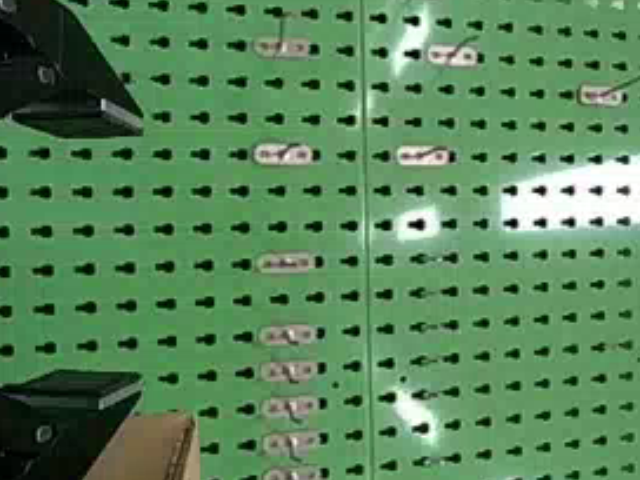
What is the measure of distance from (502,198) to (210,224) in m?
0.473

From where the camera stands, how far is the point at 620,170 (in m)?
0.856

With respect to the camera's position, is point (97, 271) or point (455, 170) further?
point (455, 170)

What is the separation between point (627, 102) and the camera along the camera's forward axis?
0.858m

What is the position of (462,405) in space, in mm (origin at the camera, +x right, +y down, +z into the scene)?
(239, 278, 825)

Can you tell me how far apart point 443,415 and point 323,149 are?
476 millimetres

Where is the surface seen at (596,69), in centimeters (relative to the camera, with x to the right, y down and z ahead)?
(48.3, -29.8, 85.4)

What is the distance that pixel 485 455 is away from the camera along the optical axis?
84.1cm

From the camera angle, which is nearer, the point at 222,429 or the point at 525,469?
the point at 222,429

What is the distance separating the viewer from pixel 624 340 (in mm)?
857

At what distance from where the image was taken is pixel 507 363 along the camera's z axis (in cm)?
83.4

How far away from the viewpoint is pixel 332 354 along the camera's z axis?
0.803 metres

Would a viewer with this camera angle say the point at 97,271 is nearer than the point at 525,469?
Yes

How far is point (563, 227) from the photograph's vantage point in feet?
2.766

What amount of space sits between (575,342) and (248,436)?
0.573 meters

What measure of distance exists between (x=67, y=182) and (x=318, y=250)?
374mm

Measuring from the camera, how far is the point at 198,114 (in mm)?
774

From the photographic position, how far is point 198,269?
77.2cm

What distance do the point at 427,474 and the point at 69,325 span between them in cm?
60.2

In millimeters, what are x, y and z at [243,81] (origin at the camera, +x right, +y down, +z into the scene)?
(-115, -243, 795)

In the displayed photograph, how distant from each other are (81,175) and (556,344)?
803 millimetres
